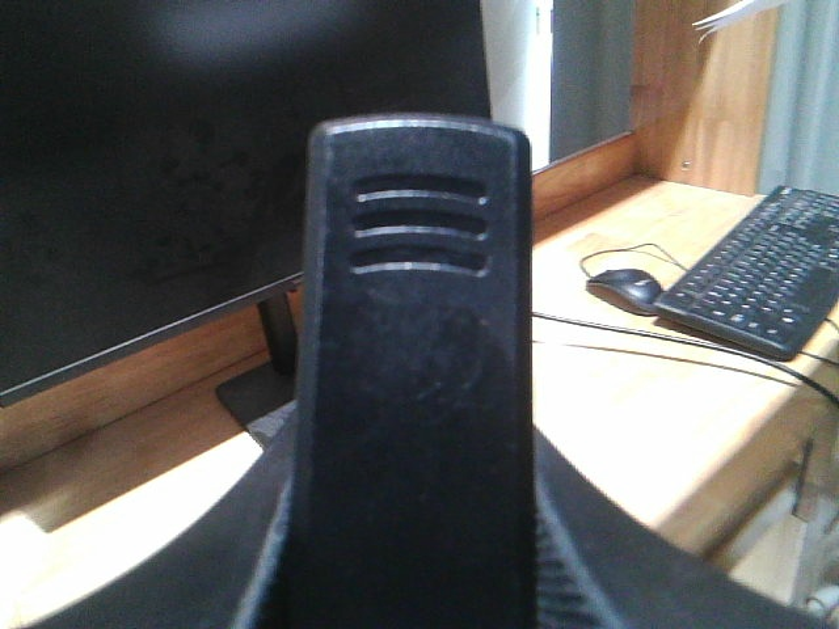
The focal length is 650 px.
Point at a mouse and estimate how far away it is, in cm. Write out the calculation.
Position in the image: (625, 287)
Edges: (590, 279), (657, 297)
Size in the image = √((657 − 590)² + (297 − 279)²) = 69 px
True size ≈ 8.4 cm
Depth = focal length × true size ÷ size in the image = 650 × 8.4 ÷ 69 = 79.1 cm
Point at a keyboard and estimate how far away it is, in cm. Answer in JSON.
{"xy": [767, 269], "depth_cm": 78.8}
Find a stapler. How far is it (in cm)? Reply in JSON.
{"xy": [413, 368], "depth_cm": 7.9}
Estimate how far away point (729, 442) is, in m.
0.568
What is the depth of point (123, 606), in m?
0.059
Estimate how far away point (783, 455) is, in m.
0.567
